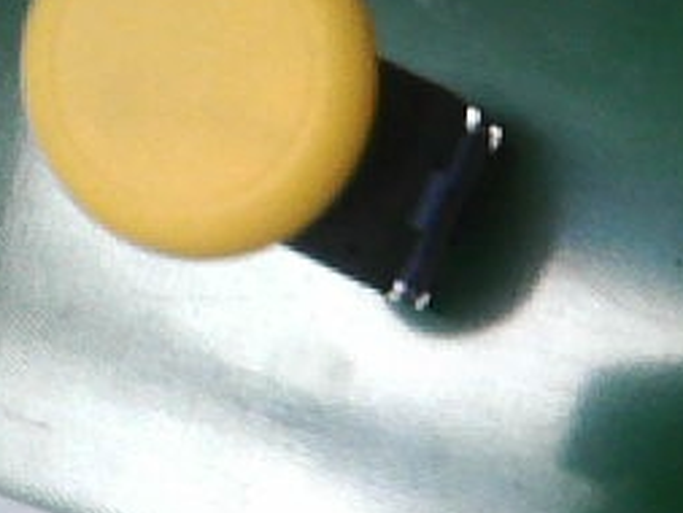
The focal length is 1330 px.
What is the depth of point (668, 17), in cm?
20.5
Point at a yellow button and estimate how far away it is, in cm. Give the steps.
Position in the image: (198, 49)
Opposite edges: (22, 70), (376, 70)
Apparent span = 376 − 22 = 354 px
Physical span ≈ 3.7 cm
Distance from the camera = focal length × physical span / apparent span = 1330 × 3.7 / 354 = 13.9 cm
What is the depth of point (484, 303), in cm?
21.0
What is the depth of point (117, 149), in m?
0.136
